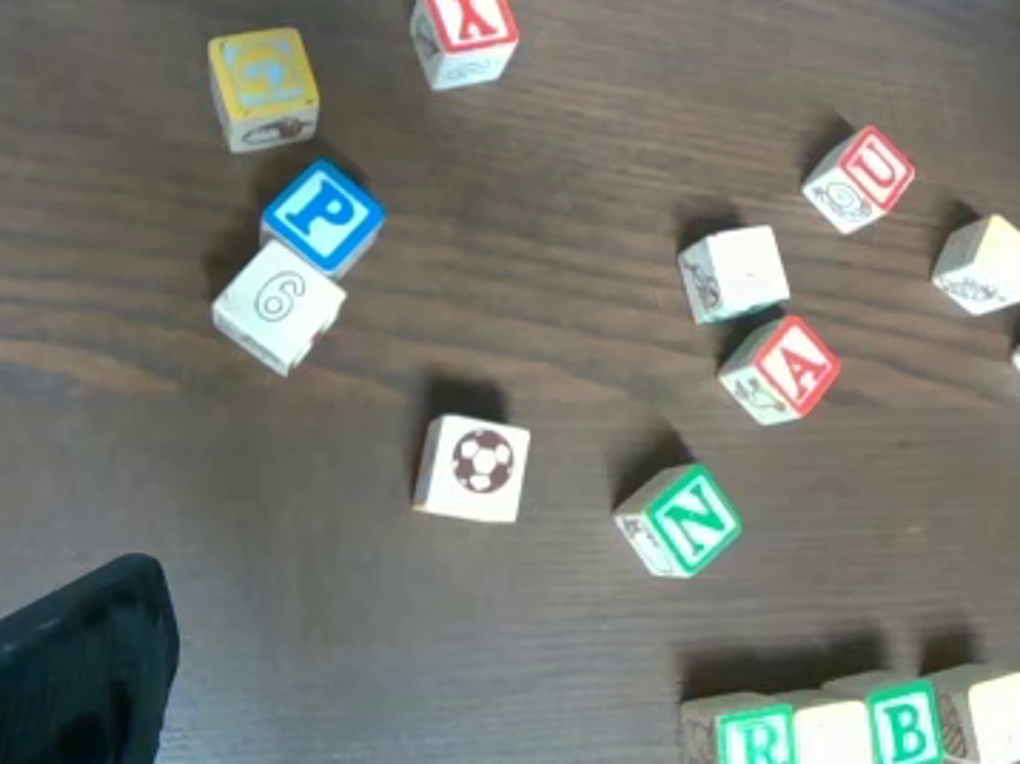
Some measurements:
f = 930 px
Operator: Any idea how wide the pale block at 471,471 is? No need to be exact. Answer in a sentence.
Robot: My estimate is 3 cm.
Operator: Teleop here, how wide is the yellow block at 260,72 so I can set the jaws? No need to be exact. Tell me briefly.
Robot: Maybe 3 cm.
